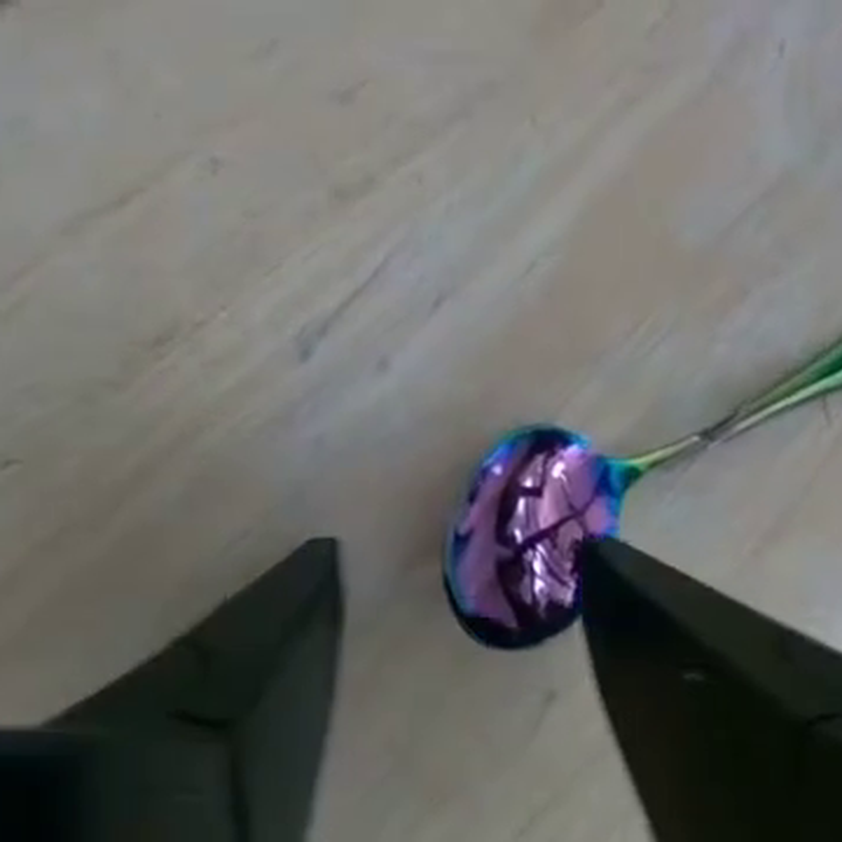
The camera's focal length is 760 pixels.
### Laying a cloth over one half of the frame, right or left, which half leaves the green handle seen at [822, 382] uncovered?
left

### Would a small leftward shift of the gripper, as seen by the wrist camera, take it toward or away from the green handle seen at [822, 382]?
away from

